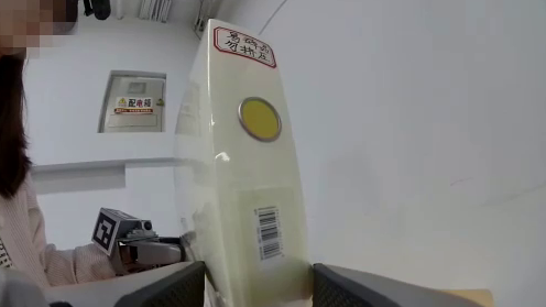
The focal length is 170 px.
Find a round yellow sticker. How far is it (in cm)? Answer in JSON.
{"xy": [261, 119], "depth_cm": 8.8}
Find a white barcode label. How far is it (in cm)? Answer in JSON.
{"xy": [268, 232], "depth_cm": 8.1}
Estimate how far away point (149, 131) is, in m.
0.96
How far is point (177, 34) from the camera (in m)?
1.15
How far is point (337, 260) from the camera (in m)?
0.57
